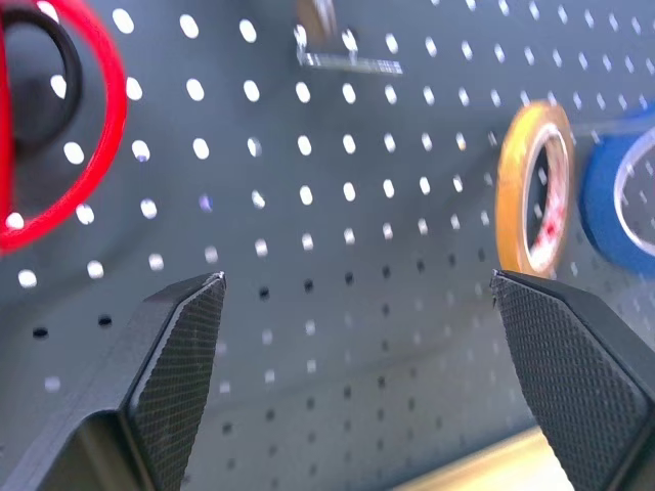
How far from the camera would you say the spot at x=418, y=283 is, in centimetres? Tell me briefly. Close to 21.8 cm.
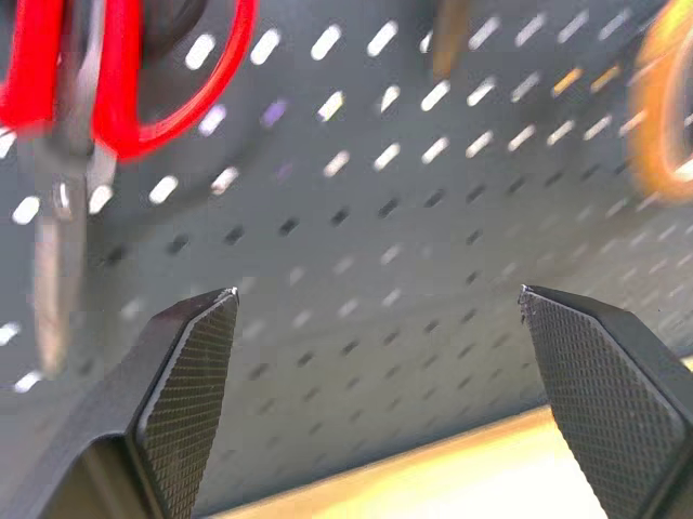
How far from the camera would you say the spot at x=544, y=250 is, in centimetres? Tell me briefly. Close to 21.4 cm.
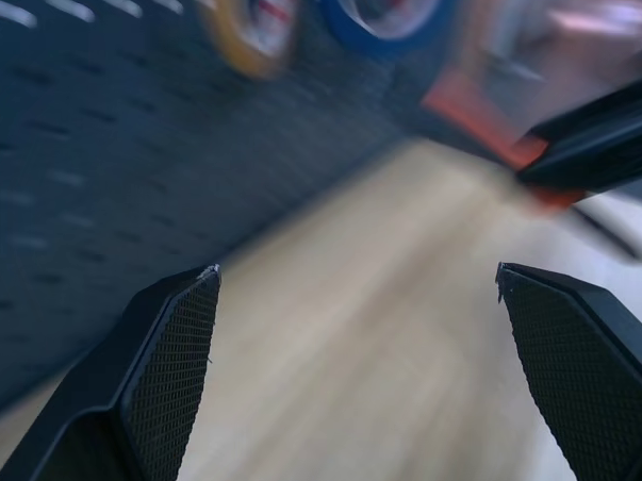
How far from the camera would you say the spot at x=564, y=305 is, in centimetres? Tell me briefly. Close to 7.6 cm.
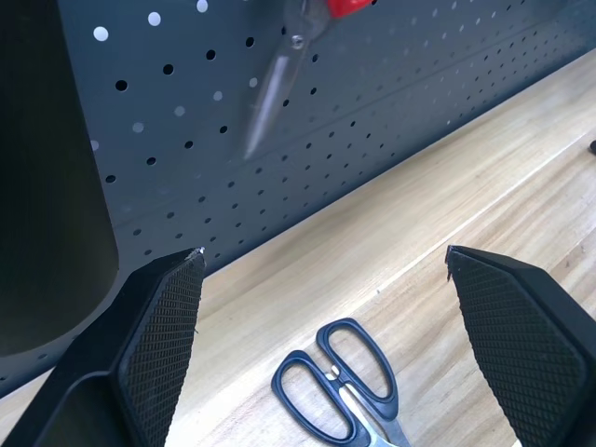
How far from the camera would you say the spot at x=458, y=264 is, in centimetres? Tell me briefly. Close to 10.1 cm.
